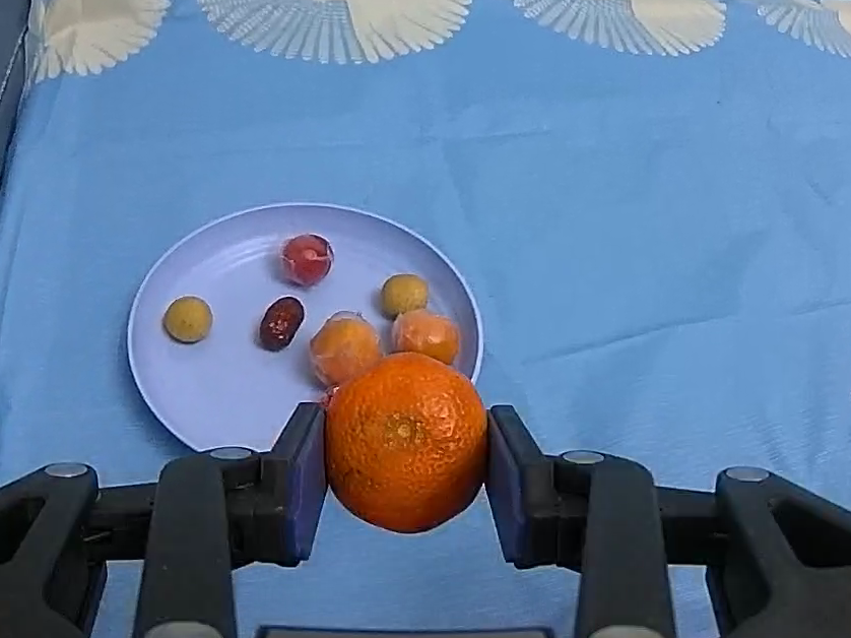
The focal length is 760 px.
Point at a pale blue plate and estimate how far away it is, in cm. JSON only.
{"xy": [200, 374], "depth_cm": 40.6}
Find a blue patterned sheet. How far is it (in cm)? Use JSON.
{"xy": [637, 191], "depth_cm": 56.0}
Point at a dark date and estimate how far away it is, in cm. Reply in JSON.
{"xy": [281, 323], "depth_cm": 42.1}
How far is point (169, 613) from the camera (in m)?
0.064
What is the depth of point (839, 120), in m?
0.654
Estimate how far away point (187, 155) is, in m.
0.550
